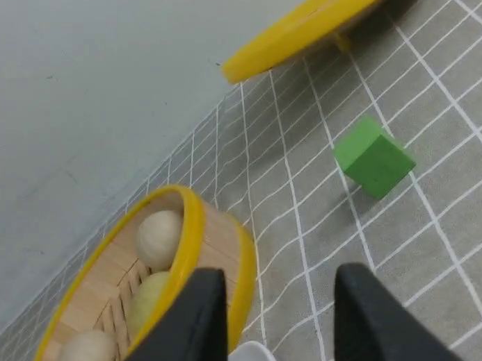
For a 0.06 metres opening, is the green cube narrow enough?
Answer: yes
